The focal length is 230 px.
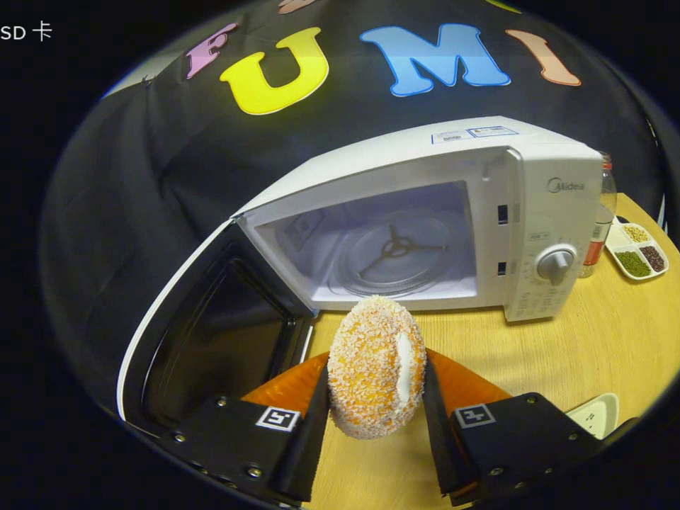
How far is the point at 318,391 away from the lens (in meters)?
0.093

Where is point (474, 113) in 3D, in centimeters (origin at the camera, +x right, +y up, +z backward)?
(31.5, 41.2, -38.6)

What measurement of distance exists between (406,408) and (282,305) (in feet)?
0.898

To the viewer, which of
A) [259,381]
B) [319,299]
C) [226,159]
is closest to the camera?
[259,381]

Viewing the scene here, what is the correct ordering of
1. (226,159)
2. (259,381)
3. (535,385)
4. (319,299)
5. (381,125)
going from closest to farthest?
(535,385), (259,381), (319,299), (381,125), (226,159)

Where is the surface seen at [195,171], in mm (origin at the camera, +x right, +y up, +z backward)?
(-501, 317, -602)

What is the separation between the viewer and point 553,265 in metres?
0.136

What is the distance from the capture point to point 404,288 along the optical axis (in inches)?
12.09

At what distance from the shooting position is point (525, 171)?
0.352 feet

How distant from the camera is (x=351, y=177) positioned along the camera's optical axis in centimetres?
19.5

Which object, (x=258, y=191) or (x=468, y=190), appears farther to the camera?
(x=258, y=191)

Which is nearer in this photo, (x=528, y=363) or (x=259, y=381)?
(x=528, y=363)

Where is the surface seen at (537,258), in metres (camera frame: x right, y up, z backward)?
(0.175, -0.002, -0.146)

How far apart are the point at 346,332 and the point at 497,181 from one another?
0.571 feet

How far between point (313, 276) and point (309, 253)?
0.153ft

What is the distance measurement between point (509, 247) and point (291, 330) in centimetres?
32.2

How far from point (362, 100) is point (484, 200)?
1.539ft

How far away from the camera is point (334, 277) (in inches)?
15.29

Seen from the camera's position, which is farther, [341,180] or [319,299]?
[319,299]

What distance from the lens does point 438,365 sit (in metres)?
0.106

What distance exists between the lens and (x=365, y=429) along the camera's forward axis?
3.32 inches

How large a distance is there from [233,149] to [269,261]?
1.667 feet

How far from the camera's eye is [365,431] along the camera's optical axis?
0.276ft
